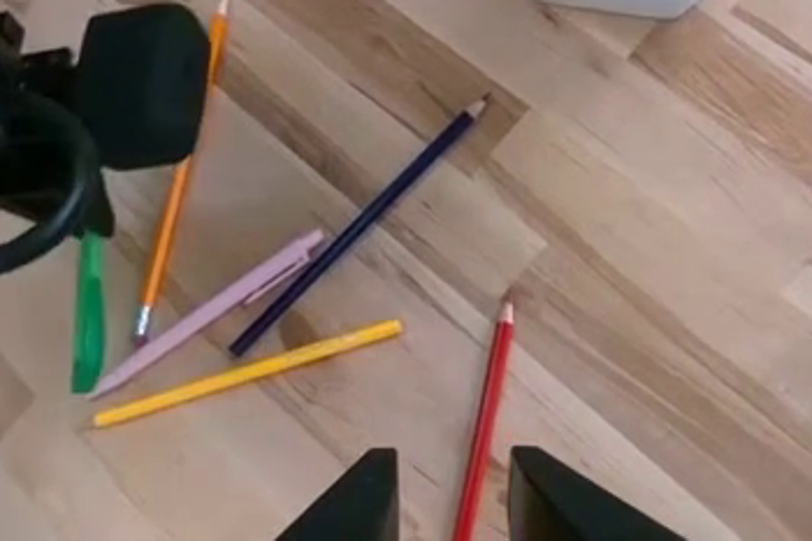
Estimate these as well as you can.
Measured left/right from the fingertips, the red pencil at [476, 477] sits 2.8 centimeters right.
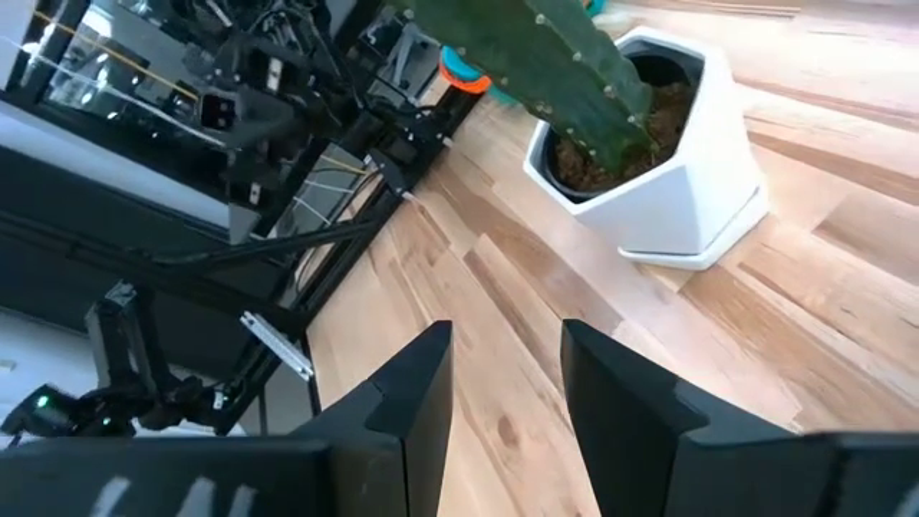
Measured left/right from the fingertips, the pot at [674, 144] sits 12.0 centimeters right.
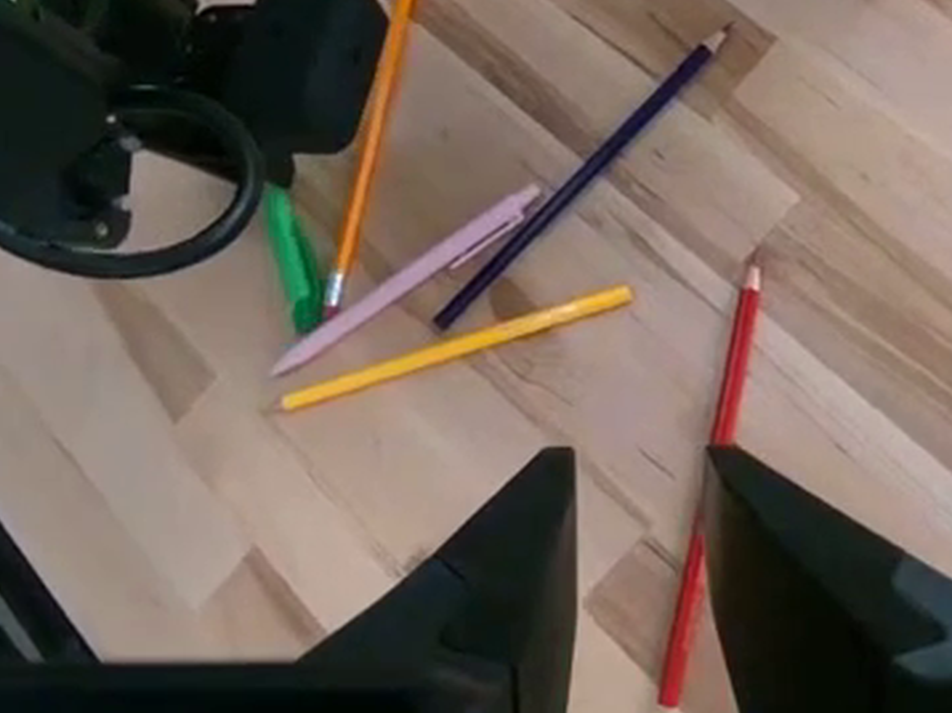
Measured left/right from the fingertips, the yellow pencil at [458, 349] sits 5.6 centimeters left.
